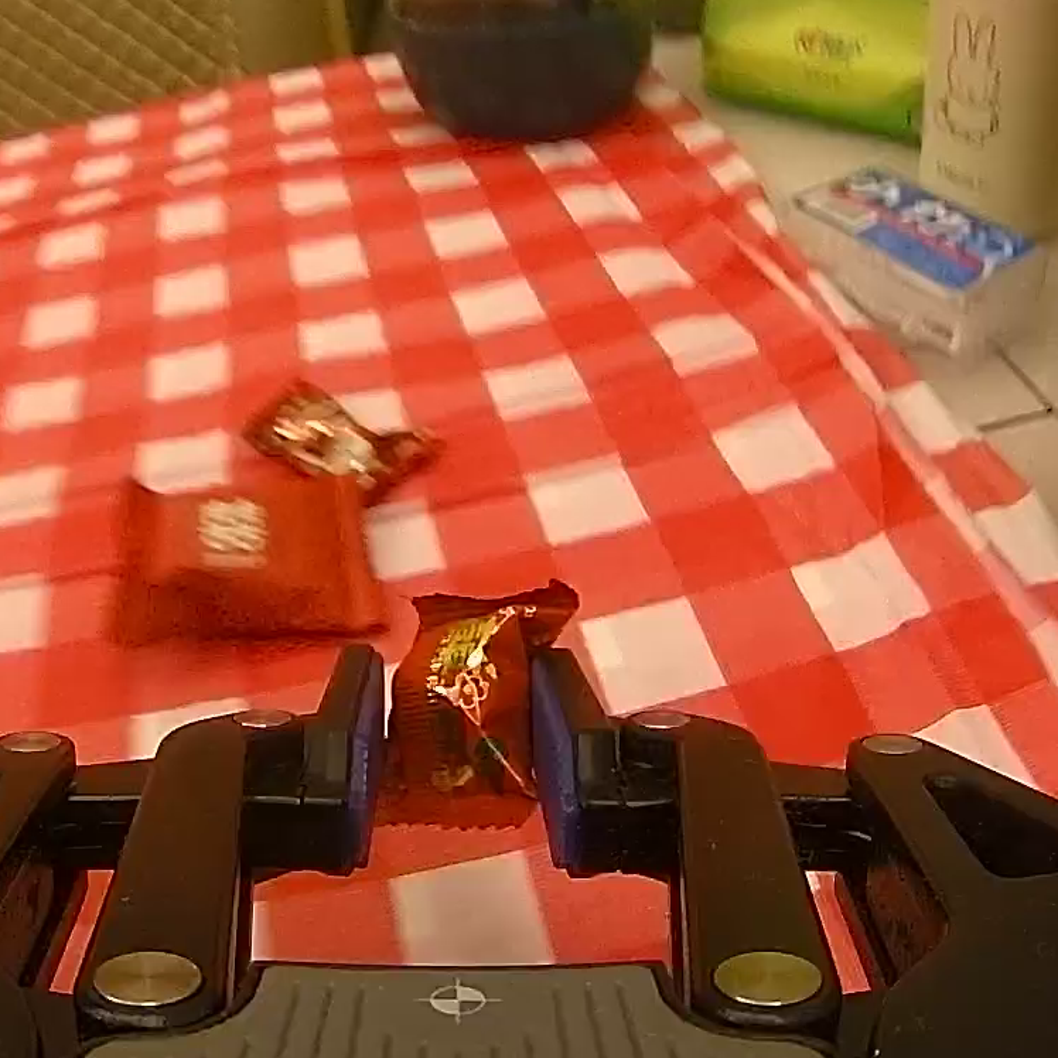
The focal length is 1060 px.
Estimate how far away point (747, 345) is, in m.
0.323
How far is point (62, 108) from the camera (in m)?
1.110
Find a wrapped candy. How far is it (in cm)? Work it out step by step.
Pixel: (466, 686)
Endpoints: (445, 825), (495, 599)
Size in the image = √((495 - 445)² + (825 - 599)²) = 231 px
Actual size ≈ 3.1 cm
Distance from the camera = focal length · actual size / size in the image = 1060 · 3.1 / 231 = 14.2 cm
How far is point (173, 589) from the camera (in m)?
0.247
